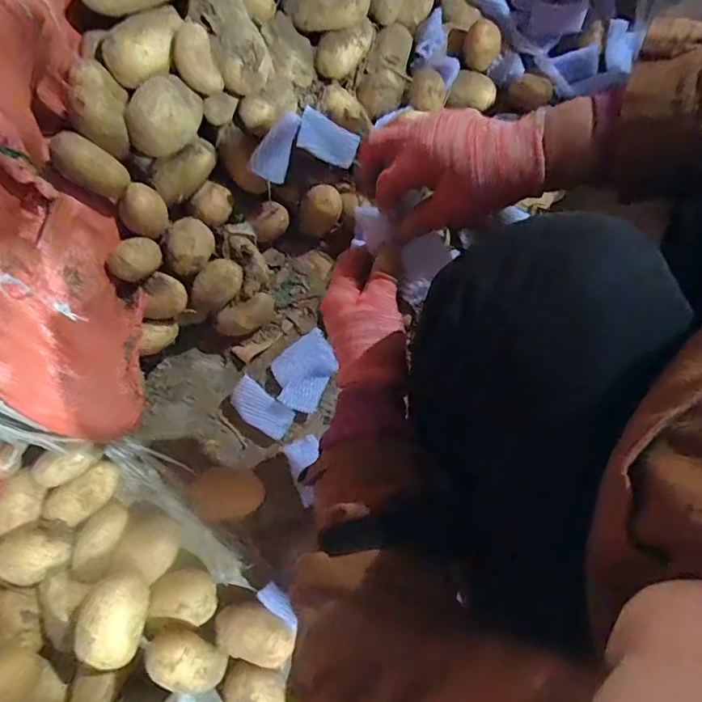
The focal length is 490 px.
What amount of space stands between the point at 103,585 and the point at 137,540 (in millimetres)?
63

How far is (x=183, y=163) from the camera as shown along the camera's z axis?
25.69 inches

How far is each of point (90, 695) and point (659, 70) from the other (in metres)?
0.80

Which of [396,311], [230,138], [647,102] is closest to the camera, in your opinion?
[647,102]

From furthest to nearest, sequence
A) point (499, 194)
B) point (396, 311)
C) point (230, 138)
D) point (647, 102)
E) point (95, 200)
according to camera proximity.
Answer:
point (230, 138), point (95, 200), point (396, 311), point (499, 194), point (647, 102)

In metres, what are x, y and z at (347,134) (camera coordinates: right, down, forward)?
(-0.005, -0.313, 0.712)

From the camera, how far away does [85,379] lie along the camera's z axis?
0.58 meters

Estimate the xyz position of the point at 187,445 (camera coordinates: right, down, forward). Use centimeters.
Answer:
(-23.3, 13.4, 70.1)

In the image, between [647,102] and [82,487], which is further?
[82,487]

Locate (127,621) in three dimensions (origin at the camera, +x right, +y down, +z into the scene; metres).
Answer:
(-0.260, 0.314, 0.572)

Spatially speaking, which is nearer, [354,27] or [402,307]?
[402,307]

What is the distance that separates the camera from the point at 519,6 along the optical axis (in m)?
0.86

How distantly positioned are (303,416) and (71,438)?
293 millimetres

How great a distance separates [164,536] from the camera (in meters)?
0.66

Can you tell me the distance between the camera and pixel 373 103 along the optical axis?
75.0 centimetres

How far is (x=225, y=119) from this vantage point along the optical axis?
667mm

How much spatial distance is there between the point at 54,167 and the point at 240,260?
24.5 cm

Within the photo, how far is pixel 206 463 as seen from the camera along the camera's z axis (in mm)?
693

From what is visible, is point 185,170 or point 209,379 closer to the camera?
point 185,170

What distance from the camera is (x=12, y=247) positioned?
0.40 meters

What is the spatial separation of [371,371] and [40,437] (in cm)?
42.1

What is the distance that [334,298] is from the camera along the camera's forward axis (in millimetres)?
412

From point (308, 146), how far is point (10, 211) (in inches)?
16.27
